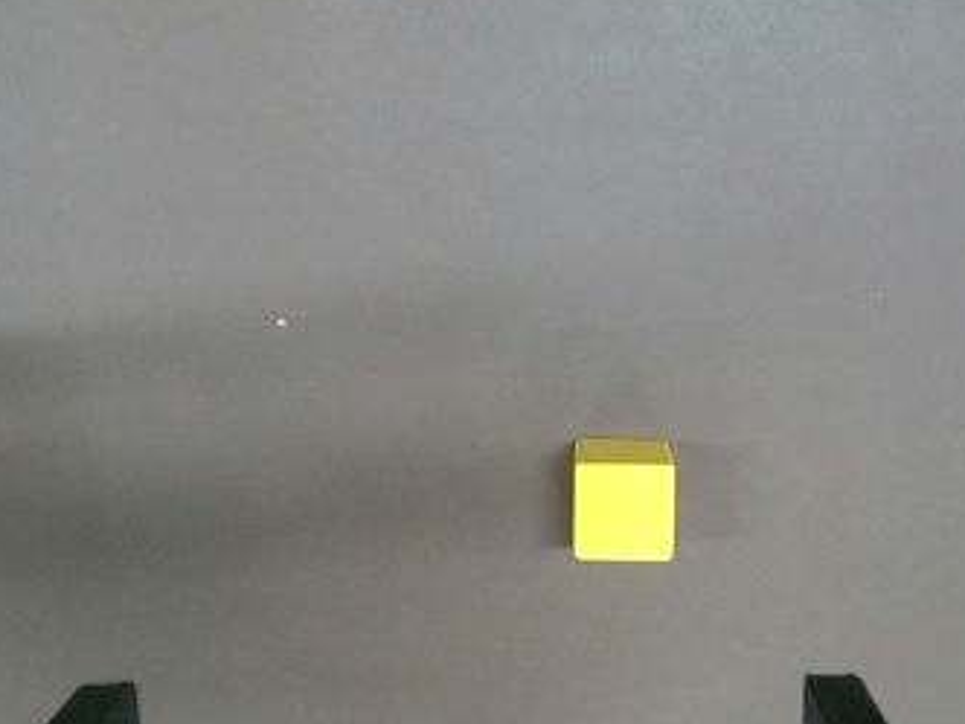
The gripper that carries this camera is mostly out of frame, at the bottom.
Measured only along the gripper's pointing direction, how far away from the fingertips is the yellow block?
Approx. 15.1 inches.

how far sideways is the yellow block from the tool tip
Right by 2.0 inches.

